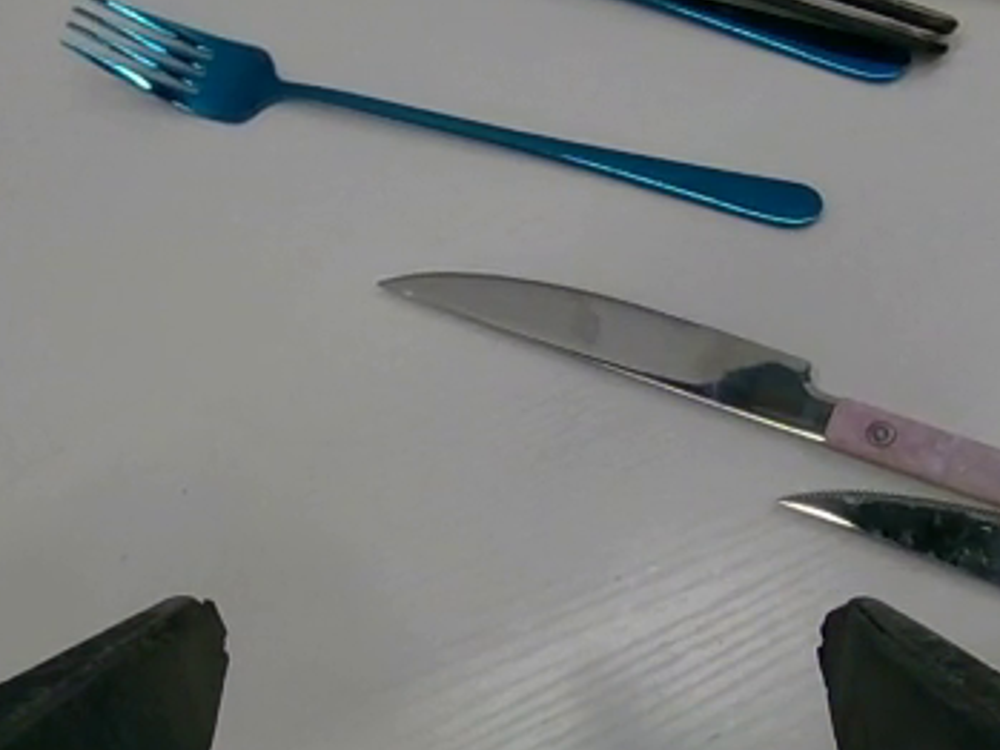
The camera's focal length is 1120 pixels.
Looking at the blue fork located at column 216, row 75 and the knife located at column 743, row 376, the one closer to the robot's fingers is the knife.
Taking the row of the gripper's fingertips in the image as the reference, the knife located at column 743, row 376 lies above it.
